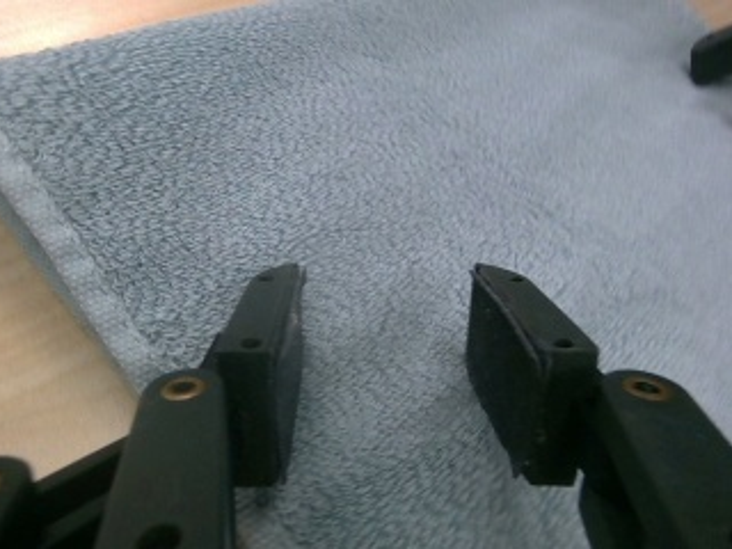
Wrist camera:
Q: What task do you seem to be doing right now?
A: I seem to be handling or about to grasp a towel lying on a table.
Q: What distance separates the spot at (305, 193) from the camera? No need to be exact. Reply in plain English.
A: 125 mm from the camera.
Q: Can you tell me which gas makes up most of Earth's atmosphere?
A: Nitrogen
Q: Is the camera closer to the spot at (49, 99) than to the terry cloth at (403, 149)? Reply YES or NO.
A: YES
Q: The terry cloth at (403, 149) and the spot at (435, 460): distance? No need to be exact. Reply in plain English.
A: It comes to 95 mm.
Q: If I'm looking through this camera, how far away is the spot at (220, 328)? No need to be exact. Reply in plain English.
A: The camera is 93 mm from the spot at (220, 328).
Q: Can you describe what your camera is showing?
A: My two black gripper fingers are open above a blue-grey towel on a light wooden-looking table, with part of a dark object at the upper right.
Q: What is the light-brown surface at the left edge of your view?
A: A wooden-looking tabletop
